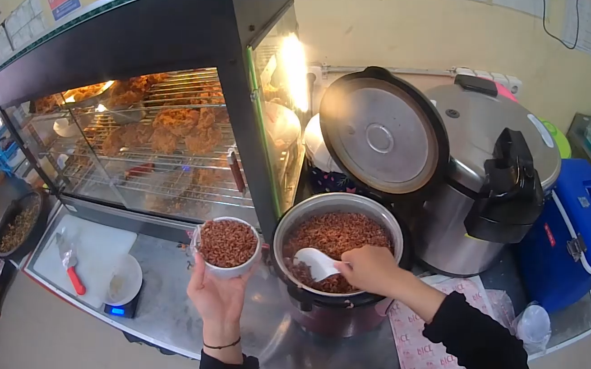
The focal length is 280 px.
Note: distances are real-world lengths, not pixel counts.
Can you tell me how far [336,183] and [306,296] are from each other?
1.116ft

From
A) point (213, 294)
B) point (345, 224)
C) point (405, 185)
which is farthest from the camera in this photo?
point (345, 224)

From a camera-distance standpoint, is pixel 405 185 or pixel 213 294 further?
pixel 405 185

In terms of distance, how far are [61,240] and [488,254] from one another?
1339 mm

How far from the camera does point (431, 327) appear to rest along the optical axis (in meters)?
0.331

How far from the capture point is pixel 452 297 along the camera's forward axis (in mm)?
331

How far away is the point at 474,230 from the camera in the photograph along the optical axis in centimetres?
41.2

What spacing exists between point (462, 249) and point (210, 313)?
21.95 inches

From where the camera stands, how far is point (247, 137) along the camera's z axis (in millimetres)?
402

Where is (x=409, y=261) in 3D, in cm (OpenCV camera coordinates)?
(29.4, 20.0, 65.7)

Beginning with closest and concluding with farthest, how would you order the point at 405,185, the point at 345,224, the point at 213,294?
the point at 213,294
the point at 405,185
the point at 345,224

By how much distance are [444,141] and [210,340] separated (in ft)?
1.458

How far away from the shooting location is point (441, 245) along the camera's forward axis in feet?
1.916

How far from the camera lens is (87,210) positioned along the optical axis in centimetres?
80.3

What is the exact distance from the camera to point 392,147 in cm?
48.7

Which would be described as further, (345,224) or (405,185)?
(345,224)

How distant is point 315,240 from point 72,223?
94.8cm

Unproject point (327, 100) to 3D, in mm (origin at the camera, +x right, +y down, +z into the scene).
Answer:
(65, -164, 529)

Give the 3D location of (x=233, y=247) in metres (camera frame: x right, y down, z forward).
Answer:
(-0.082, 0.085, 0.362)

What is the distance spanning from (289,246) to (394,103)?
318 mm

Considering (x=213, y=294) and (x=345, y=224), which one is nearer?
(x=213, y=294)

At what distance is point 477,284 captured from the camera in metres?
0.560

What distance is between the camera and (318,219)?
595mm
